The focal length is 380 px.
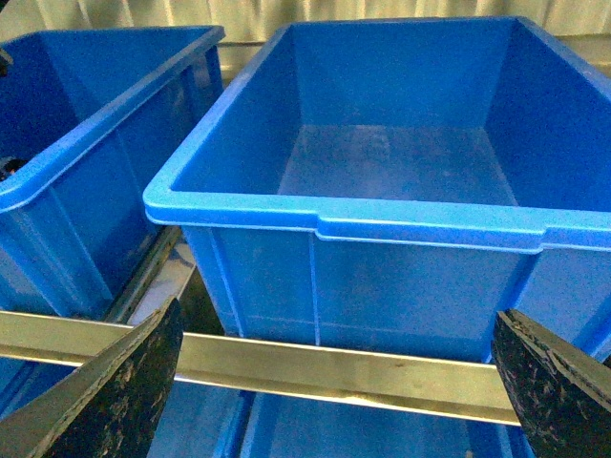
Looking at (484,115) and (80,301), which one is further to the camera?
(484,115)

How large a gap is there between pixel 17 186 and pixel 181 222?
0.427 feet

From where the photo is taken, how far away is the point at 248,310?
0.311m

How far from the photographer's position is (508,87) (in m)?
0.549

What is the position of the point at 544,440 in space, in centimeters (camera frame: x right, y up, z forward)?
(5.2, -4.5, 8.2)

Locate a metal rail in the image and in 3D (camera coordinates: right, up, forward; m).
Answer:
(334, 372), at (0.024, -0.115, 0.314)

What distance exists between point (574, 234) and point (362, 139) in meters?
0.488

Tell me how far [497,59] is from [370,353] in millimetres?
524

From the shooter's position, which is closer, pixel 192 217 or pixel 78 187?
pixel 192 217

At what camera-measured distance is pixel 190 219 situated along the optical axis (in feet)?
0.757

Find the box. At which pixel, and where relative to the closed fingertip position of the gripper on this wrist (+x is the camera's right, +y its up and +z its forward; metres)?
[334, 224], offset (0.008, 0.027, 0.110)

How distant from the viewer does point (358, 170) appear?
0.579 m

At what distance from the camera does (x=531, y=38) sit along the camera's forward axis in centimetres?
48.7

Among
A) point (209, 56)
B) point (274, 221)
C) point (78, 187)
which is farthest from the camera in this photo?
point (209, 56)

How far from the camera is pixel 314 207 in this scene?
0.714 feet

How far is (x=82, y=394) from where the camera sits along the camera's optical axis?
0.066 meters

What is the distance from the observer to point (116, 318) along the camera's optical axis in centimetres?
36.4

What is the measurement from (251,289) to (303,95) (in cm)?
47.4

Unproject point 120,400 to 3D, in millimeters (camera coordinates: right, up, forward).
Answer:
(-36, -32, 73)
